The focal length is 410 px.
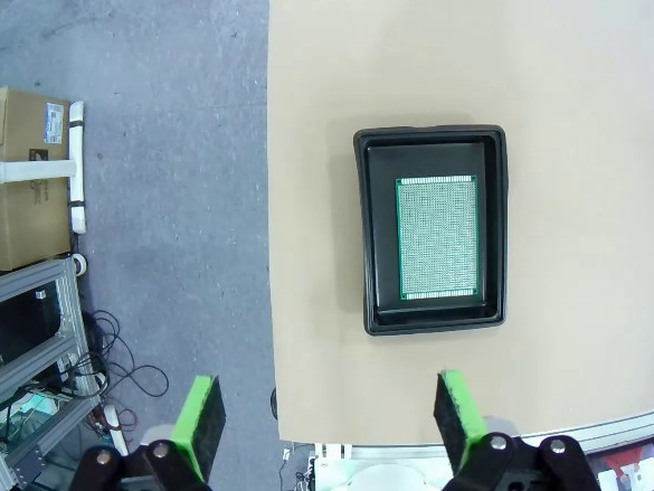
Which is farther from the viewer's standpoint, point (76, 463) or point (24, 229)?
point (76, 463)

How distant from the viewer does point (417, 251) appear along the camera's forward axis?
386 mm

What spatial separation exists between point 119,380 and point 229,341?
57.5 cm

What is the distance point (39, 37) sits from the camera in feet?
3.933

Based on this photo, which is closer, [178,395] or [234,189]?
[234,189]

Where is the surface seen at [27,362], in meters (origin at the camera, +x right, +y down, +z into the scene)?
(-0.958, 0.366, 0.992)

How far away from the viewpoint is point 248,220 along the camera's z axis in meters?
1.289

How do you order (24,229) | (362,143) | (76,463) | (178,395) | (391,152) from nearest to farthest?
(362,143) → (391,152) → (24,229) → (178,395) → (76,463)

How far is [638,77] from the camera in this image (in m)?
0.333

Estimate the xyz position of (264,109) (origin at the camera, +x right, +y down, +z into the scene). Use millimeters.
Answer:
(-197, -431, 1214)

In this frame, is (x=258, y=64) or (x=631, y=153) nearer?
(x=631, y=153)

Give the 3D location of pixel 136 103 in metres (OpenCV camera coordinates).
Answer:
(-0.660, -0.498, 1.237)

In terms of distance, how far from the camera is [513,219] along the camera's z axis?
0.375m

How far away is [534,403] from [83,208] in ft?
4.930

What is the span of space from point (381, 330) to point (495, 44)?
30.8cm

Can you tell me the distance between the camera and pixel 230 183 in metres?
1.270

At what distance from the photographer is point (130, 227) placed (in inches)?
52.26

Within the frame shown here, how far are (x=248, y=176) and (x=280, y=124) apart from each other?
0.916m

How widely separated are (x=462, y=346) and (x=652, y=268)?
0.861ft

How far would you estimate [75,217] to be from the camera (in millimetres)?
1313

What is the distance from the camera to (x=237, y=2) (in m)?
1.148

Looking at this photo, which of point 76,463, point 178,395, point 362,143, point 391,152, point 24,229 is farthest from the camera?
point 76,463

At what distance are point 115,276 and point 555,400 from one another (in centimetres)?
144.3
